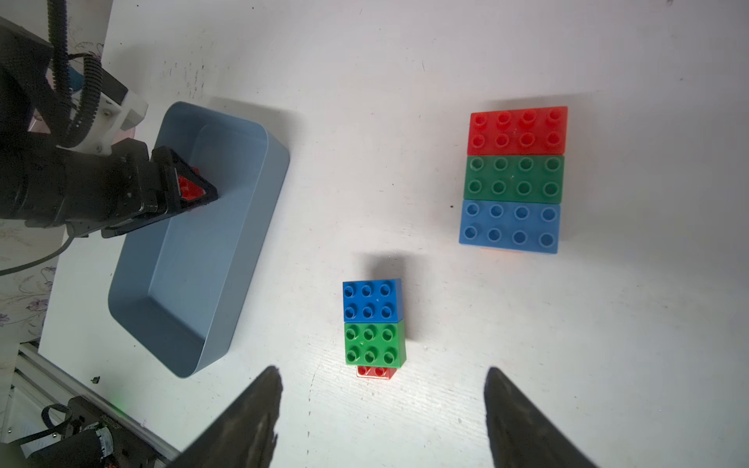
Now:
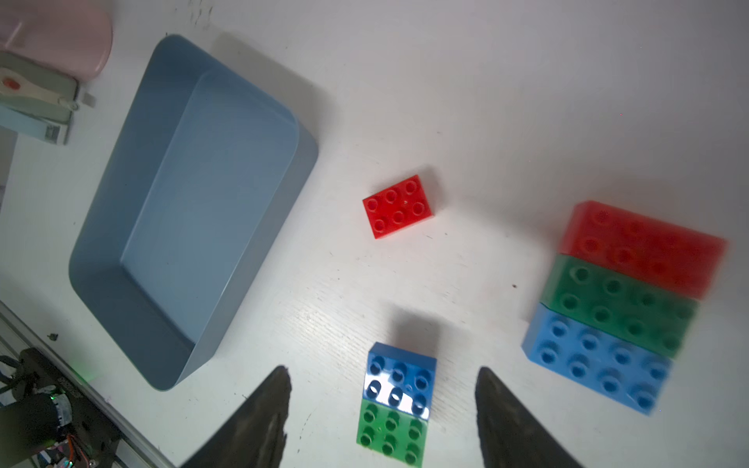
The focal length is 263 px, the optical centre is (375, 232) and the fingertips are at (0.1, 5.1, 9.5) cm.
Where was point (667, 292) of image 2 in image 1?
[538, 155]
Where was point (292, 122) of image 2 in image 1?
[265, 139]
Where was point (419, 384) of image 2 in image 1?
[383, 292]
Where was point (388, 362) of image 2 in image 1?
[358, 284]
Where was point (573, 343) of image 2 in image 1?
[485, 215]
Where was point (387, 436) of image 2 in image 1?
[368, 348]
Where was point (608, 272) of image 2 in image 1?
[494, 155]
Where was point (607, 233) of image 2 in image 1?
[486, 129]
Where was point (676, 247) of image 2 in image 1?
[534, 122]
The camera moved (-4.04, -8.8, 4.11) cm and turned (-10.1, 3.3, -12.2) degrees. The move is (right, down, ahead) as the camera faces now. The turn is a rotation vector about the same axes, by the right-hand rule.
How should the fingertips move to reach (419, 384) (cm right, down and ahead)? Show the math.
Match in image 1: (383, 292)
Lens distortion: small
Corrected for the turn = (383, 292) rotated by (10.1, -3.3, 12.2) degrees = (360, 244)
Shift in y = 244 - 384 = -140 px
Pixels from centre = 244 - 232 = 12 px
Depth = (focal length * move down - pixels from centre * move ahead) / shift = (263 * (-8.8) - 12 * 4.11) / (-140) = (-2314.4 - 49.32) / (-140) = -2363.72 / (-140) = 16.9 cm
Right of the camera ~ 2.8 cm
Down from the camera ~ 9.1 cm
From the fingertips = (right, down, depth) - fingertips = (2.8, 9.1, 16.9) - (0.1, 5.1, 9.5) = (2.7, 4.0, 7.4) cm
If I closed now, would that point be between the fingertips? no
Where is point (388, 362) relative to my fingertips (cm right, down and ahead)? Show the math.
Match in image 1: (358, 284)
Lens distortion: small
Corrected for the turn = (358, 284) rotated by (10.1, -3.3, 12.2) degrees = (338, 231)
Shift in y = 231 - 362 = -131 px
Pixels from centre = 231 - 232 = -1 px
Depth = (focal length * move down - pixels from centre * move ahead) / shift = (263 * (-8.8) - (-1) * 4.11) / (-131) = (-2314.4 - (-4.11)) / (-131) = -2310.29 / (-131) = 17.6 cm
Right of the camera ~ 0.8 cm
Down from the camera ~ 8.1 cm
From the fingertips = (right, down, depth) - fingertips = (0.8, 8.1, 17.6) - (0.1, 5.1, 9.5) = (0.7, 3.0, 8.1) cm
If I closed now, would that point be between the fingertips? no
